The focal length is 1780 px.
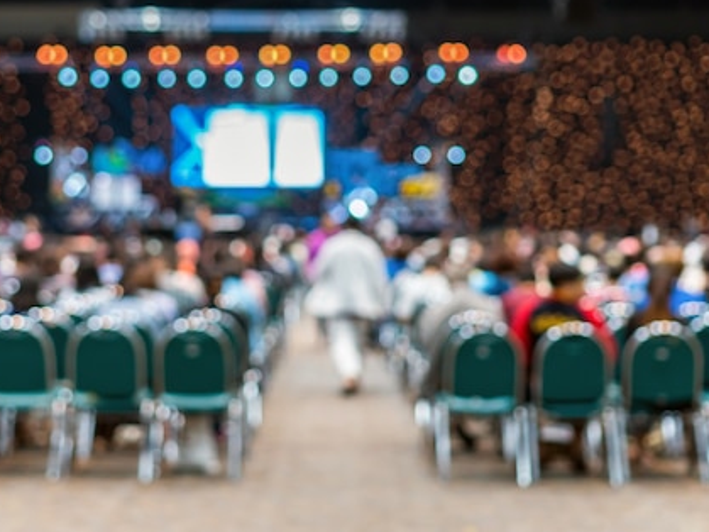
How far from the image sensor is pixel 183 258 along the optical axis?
1370cm

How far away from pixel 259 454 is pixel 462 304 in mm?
1457

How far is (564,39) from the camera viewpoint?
3338 centimetres

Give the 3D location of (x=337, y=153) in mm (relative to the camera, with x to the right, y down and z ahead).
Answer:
(-288, -1916, 30341)

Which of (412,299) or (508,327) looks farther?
(412,299)

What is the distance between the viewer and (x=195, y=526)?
790 centimetres

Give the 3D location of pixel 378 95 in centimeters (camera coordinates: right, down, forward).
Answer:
(42, -302, 3163)

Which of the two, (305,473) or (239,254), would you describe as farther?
(239,254)

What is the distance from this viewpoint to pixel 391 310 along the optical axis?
16.9m

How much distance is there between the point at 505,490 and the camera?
9032 millimetres

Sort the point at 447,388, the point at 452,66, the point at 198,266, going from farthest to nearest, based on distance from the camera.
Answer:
the point at 452,66
the point at 198,266
the point at 447,388

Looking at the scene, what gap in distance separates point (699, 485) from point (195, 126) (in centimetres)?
2153

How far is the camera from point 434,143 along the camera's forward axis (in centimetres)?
3151

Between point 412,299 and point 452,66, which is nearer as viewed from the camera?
point 412,299

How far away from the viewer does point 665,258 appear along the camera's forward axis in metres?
10.5

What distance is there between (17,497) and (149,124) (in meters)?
23.8

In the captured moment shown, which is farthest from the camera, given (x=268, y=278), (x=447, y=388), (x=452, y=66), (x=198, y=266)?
(x=452, y=66)

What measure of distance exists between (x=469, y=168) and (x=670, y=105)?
13.0 feet

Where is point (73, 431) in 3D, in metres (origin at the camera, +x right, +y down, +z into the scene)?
(-1.74, 1.03, 11.04)

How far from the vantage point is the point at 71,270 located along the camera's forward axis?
14.7 m

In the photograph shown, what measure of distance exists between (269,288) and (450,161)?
1669 cm

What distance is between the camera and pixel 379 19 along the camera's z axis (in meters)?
30.2

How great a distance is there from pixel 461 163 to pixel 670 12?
5839 millimetres
